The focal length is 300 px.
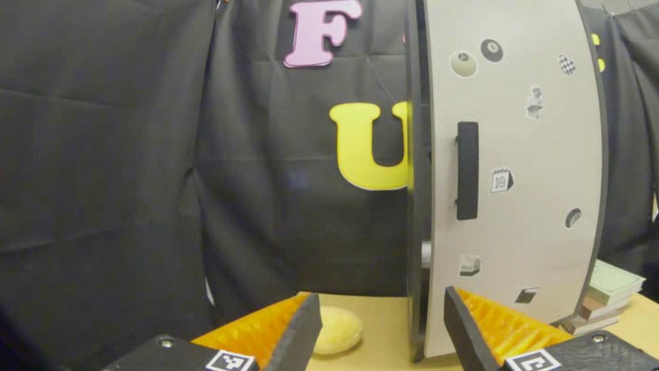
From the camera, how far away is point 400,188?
1.004m

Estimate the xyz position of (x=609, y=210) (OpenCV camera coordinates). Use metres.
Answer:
(1.160, 0.174, 0.817)

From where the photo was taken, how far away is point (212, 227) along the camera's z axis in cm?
111.5

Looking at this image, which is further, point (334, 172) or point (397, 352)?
point (334, 172)

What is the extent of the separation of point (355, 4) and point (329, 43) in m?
0.242

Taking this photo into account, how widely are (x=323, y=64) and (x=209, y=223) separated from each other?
0.836 metres

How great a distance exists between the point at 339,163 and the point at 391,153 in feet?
0.621

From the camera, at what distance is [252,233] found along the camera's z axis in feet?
3.631

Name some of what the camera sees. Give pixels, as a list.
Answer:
- pale cabinet door [513, 155]
- black handle [467, 171]

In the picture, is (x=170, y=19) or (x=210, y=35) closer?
(x=170, y=19)

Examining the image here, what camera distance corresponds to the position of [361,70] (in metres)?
1.010

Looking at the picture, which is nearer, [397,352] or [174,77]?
[397,352]

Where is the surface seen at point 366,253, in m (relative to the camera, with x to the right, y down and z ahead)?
(0.130, 0.289, 1.062)

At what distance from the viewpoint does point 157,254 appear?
0.891 m

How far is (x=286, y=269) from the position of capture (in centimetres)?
111.6

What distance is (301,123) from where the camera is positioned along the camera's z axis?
1.046 m

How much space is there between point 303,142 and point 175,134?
0.503 meters

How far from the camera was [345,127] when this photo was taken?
1017 millimetres
